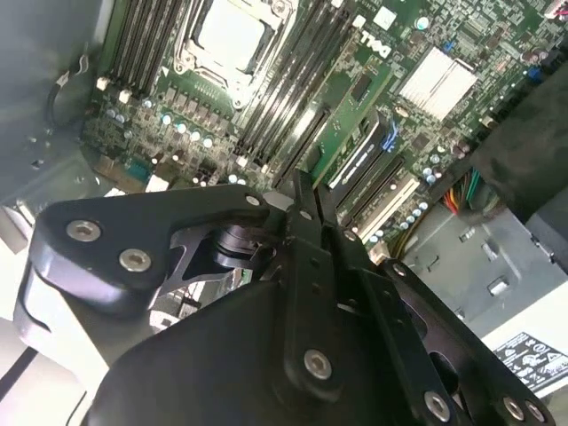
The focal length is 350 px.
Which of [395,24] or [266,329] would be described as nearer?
[266,329]

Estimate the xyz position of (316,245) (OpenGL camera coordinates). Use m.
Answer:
(0.011, -0.011, -0.112)

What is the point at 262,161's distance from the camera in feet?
1.067

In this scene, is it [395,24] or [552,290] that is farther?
[395,24]

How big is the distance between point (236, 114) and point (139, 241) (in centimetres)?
25.1

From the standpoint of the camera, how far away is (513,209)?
22.3 cm

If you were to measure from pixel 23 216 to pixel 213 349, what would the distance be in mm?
223

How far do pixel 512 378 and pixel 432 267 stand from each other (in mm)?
224

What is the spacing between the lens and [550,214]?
0.653 feet

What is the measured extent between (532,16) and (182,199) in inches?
11.51

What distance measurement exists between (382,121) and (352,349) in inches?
7.58

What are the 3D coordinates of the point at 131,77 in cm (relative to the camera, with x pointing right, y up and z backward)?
(-12.9, 11.4, -29.9)

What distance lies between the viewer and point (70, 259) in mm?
68

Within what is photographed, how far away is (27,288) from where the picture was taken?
7.6cm

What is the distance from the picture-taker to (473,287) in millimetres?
253

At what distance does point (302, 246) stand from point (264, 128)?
9.08 inches

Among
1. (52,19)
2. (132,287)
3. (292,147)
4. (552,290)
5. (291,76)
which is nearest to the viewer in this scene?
(132,287)

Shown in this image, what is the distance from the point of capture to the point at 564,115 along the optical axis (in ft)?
0.719

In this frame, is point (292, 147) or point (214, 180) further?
point (214, 180)

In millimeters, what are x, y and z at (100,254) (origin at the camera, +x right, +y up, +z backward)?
(-37, -9, -72)

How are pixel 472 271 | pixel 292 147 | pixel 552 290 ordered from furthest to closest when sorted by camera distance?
pixel 292 147 > pixel 472 271 > pixel 552 290

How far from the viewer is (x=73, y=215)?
76mm

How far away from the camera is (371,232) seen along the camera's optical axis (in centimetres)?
34.7
